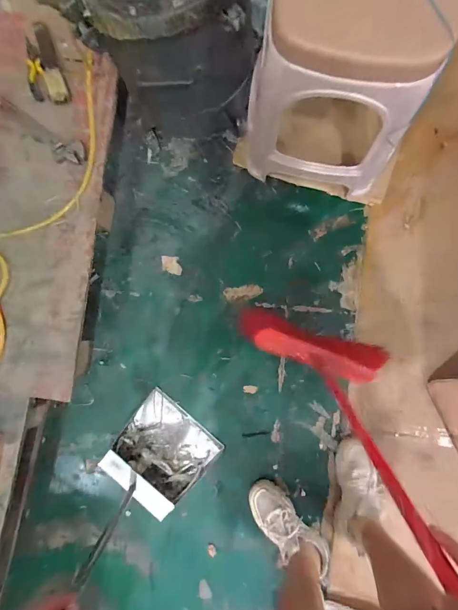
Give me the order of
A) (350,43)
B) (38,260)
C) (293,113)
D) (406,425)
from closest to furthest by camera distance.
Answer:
1. (350,43)
2. (38,260)
3. (406,425)
4. (293,113)

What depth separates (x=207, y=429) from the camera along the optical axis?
0.905m

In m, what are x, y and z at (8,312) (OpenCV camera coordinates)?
(-0.542, 0.018, 0.807)

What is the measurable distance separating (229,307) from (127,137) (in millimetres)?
570

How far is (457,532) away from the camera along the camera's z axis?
869 millimetres

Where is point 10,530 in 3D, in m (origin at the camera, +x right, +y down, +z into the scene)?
(-0.576, 0.594, 0.865)

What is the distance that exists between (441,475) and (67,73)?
1406mm

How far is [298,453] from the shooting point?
0.933 metres

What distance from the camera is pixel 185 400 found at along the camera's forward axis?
91.6cm

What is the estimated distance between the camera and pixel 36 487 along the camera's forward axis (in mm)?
917

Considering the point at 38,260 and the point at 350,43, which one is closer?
the point at 350,43

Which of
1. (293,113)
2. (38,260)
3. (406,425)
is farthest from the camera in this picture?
(293,113)

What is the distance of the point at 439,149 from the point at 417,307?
17.13 inches

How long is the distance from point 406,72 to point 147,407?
90.7cm

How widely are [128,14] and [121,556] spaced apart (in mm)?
1236

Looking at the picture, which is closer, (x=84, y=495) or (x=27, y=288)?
(x=27, y=288)

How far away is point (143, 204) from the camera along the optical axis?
94.7cm

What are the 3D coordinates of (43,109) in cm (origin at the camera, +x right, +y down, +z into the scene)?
(-46.5, -48.9, 82.1)

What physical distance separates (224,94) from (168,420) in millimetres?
857

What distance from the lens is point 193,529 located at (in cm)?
89.5

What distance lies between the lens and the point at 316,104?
0.940 m

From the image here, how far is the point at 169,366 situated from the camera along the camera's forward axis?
3.038 feet
